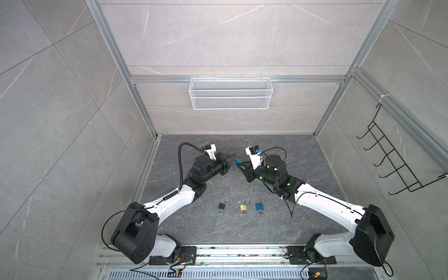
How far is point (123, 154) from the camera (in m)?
0.909
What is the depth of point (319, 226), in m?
0.833
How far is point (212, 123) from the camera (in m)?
1.196
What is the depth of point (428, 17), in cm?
58.1
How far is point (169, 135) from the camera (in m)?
1.231
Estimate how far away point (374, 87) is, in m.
0.755
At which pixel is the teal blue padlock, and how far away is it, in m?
(259, 205), 0.894 m
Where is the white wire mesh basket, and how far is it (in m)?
(203, 96), 0.956 m
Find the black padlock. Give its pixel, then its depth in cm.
(221, 206), 88.6 cm
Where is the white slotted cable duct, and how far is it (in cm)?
(111, 274), 71.1 cm
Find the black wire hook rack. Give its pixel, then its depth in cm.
(411, 183), 59.4 cm
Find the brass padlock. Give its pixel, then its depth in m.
(244, 207), 0.892 m
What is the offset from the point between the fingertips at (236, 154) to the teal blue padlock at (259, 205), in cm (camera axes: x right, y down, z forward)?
12.9, 27.4, 10.9
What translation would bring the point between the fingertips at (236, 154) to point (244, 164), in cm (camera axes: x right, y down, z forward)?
3.3, 3.8, -6.9
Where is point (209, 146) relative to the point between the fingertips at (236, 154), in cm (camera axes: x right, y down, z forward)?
-12.1, -3.5, -1.0
